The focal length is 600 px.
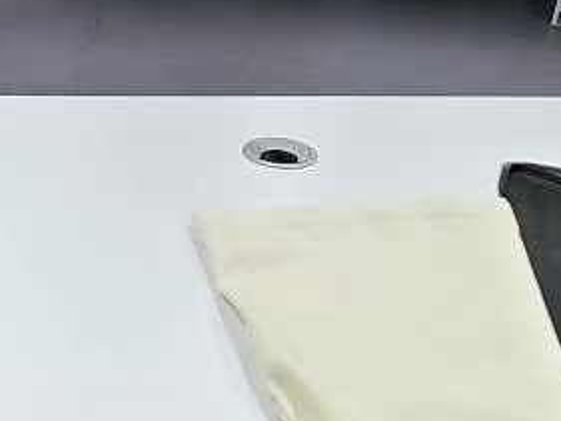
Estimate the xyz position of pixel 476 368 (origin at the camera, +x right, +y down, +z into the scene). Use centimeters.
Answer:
(9.3, 7.5, 29.9)

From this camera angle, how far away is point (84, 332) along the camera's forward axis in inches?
11.53

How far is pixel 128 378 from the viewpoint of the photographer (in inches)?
10.57

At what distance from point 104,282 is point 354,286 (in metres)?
0.140

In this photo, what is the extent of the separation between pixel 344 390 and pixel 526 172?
0.202 m

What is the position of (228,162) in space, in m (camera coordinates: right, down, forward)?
(-0.042, -0.039, 0.485)

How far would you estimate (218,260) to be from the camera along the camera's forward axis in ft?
1.171

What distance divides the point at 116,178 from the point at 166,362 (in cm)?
19.7

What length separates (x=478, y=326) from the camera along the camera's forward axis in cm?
32.9

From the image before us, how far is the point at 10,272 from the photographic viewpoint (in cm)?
32.8

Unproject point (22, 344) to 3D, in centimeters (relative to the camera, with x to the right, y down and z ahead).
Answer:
(-12.0, 6.2, 28.1)

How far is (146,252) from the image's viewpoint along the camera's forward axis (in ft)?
1.182

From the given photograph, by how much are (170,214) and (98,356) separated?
0.457ft

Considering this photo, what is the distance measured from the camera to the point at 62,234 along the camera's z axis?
1.201 ft

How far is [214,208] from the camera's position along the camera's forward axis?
1.368 ft

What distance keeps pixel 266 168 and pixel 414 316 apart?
196mm

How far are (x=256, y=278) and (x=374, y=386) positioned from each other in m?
0.096

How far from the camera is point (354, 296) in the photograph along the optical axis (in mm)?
342
